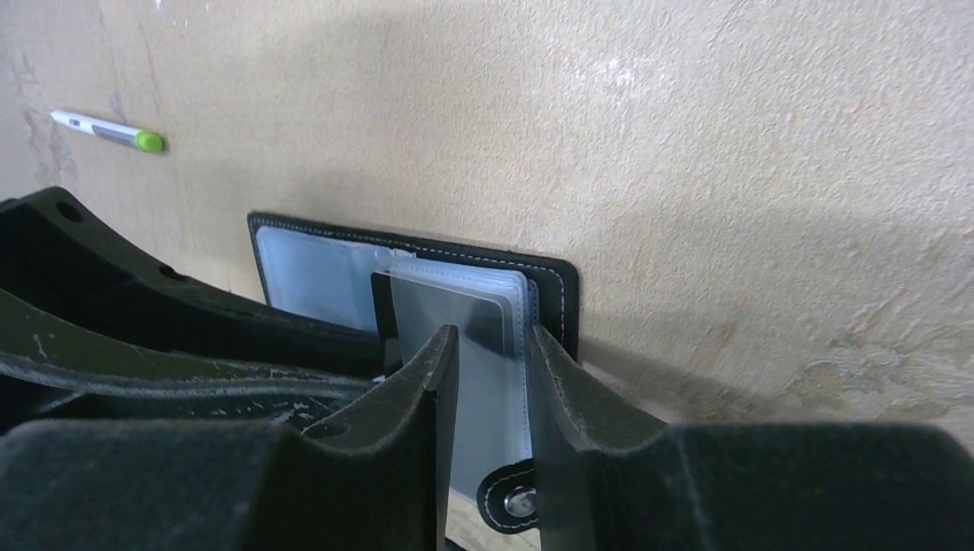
**Question:** What is the projected distance from the fingertips to the green cap along the approach direction? Round it.
**Answer:** 13 centimeters

**Question:** Determine the left-right offset of the green cap from the fingertips. Round it.
**Answer:** Left 17 centimeters

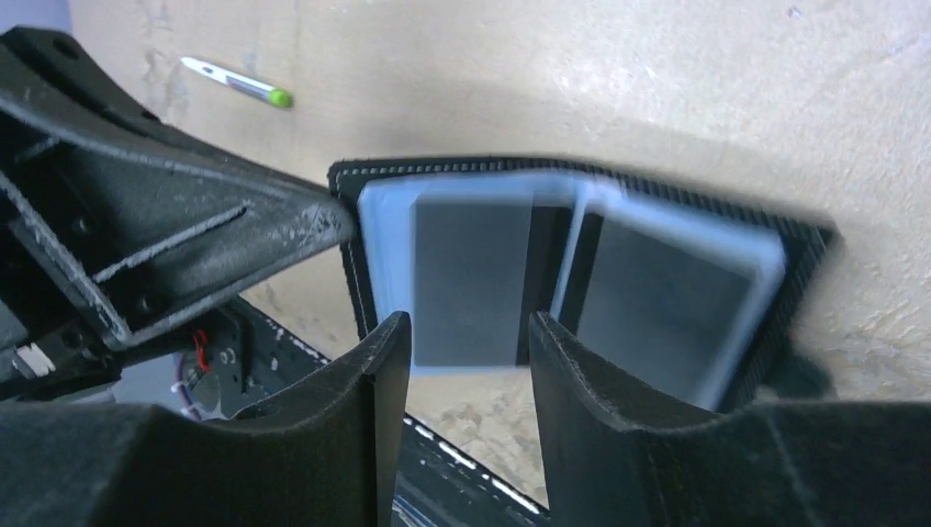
**Question:** What is the projected distance from the fingertips to the green cap along the approach direction? Round it.
**Answer:** 18 centimeters

**Question:** Determine the left-right offset of the green cap from the fingertips. Round it.
**Answer:** Left 11 centimeters

